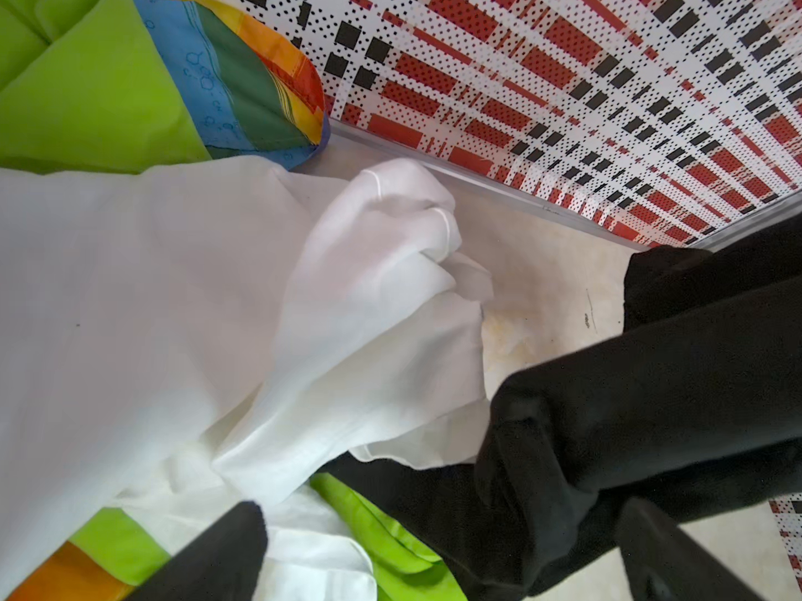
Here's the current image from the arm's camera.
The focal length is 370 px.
Measured from the fingertips, the lime green cloth located at (37, 82) is 27.7 centimetres away.
